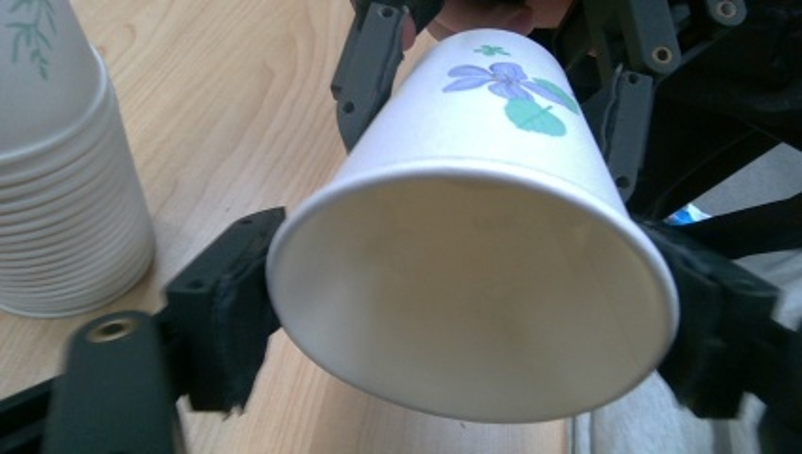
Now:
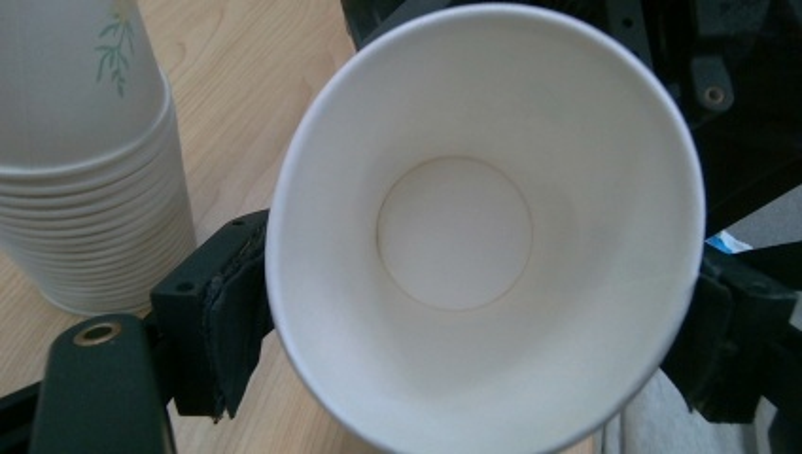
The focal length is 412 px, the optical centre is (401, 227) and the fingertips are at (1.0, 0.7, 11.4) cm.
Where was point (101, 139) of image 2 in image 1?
[26, 126]
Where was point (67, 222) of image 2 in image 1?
[3, 218]
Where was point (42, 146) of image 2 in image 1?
out of view
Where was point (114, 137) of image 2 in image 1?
[42, 124]
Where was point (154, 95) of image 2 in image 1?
[86, 76]
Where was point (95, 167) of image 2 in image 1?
[22, 158]
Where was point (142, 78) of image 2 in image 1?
[70, 58]
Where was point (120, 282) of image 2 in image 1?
[69, 281]
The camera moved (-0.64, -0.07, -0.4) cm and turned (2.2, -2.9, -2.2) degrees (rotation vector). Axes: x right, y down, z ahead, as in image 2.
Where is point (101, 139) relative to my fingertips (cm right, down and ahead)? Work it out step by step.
Same point in image 1: (26, 126)
Lens distortion: small
Without the rotation = (26, 126) rotated by (-2.2, 2.9, 2.2) degrees = (69, 133)
Shift in x = 69 - 101 = -32 px
Pixels from centre = 69 - 401 = -332 px
Depth = (focal length · move right - pixels from centre · move ahead) / shift = (412 · (-0.64) - (-332) · (-0.4)) / (-32) = (-263.68 - 132.8) / (-32) = -396.48 / (-32) = 12.4 cm
Right of the camera = (x - centre x) · depth / focal length = (101 - 401) · 12.4 / 412 = -9.0 cm
Down from the camera = (y - centre y) · depth / focal length = (139 - 227) · 12.4 / 412 = -2.6 cm
From the fingertips = (right, down, depth) - fingertips = (-9.0, -2.6, 12.4) - (1.0, 0.7, 11.4) = (-10.0, -3.3, 1.0) cm
Would the fingertips close on that exact spot? no
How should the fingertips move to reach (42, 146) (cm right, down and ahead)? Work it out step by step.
Same point in image 1: out of view, so can't triangulate
Estimated depth ≈ 11.6 cm
Right of the camera = (x - centre x) · depth / focal length = (42 - 401) · 11.6 / 412 = -10.1 cm
Down from the camera = (y - centre y) · depth / focal length = (146 - 227) · 11.6 / 412 = -2.3 cm
From the fingertips = (right, down, depth) - fingertips = (-10.1, -2.3, 11.6) - (1.0, 0.7, 11.4) = (-11.1, -3.0, 0.2) cm
Would the fingertips close on that exact spot? no
